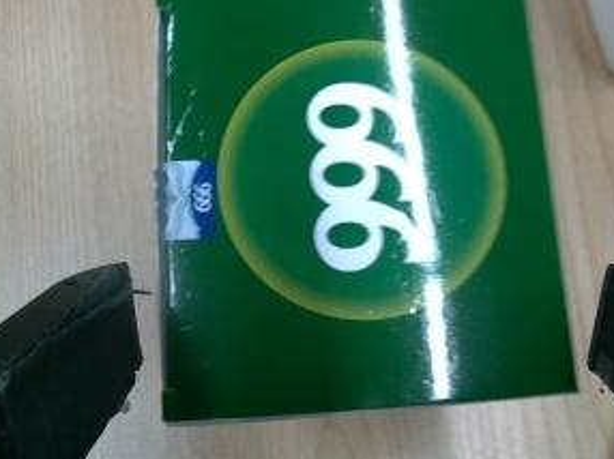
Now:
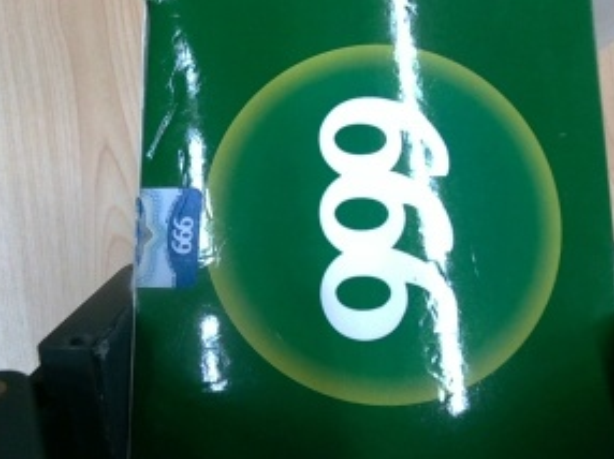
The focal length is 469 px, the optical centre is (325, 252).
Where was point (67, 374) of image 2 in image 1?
on the gripper
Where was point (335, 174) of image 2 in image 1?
moved
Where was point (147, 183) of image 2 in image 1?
moved
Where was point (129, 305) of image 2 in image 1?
on the gripper
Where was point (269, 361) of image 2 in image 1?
moved
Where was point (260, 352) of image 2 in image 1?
moved
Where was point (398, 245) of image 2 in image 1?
moved
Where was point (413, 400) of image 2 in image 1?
moved
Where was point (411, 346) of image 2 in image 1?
moved
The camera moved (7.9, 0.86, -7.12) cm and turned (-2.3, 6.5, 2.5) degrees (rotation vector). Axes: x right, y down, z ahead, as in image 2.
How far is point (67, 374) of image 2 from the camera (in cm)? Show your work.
Match in image 1: it moves with the camera, so can't triangulate
Depth by eye ~ 6.4 cm
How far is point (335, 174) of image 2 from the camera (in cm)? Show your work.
Match in image 1: it moved, so can't triangulate
Depth by eye ~ 7.7 cm
